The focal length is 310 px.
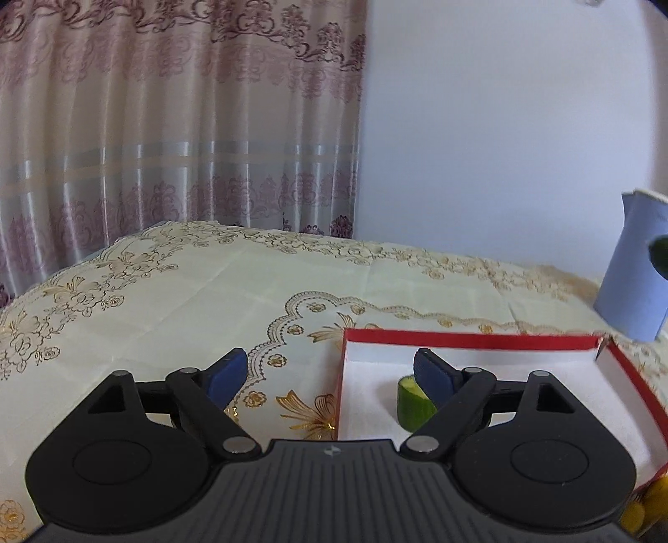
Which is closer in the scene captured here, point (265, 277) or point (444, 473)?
point (444, 473)

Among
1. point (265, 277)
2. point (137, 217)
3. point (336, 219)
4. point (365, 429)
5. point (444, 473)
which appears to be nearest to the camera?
point (444, 473)

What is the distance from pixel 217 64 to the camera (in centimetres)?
71.2

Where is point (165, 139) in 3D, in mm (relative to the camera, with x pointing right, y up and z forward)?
(-432, 358, 673)

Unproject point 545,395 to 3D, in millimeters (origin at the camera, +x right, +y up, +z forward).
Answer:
(67, -37, 76)

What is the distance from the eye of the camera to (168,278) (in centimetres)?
39.9

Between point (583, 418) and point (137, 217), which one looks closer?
point (583, 418)

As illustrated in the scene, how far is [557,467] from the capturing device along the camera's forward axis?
0.139 ft

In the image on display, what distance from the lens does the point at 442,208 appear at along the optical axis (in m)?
1.131

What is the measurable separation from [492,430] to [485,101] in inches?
46.45

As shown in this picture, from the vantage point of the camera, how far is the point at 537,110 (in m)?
0.786

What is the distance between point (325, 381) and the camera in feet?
0.839

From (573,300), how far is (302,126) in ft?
3.284

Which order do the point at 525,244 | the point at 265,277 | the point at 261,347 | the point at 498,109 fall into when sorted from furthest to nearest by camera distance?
the point at 525,244 → the point at 498,109 → the point at 265,277 → the point at 261,347

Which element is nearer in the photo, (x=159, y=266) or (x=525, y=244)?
(x=159, y=266)

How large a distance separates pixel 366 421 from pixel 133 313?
0.929 feet

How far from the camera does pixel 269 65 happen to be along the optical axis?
0.768 m

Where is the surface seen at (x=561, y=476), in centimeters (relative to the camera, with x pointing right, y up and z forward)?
(4.6, -3.9, 3.9)

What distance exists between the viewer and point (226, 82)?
2.450 feet

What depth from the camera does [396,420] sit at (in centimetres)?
21.4

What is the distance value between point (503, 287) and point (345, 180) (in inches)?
37.54

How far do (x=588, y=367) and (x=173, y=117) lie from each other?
0.958 metres

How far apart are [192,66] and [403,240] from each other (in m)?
1.002
